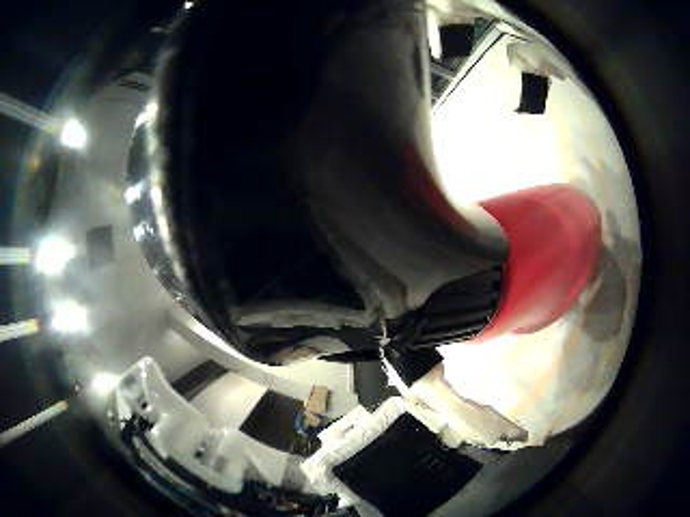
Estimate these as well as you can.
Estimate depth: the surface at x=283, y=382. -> 2.37 m or so.
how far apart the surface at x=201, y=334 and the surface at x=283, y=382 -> Roughly 2.31 m in a straight line.
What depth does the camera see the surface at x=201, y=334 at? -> Looks like 2.78 m.
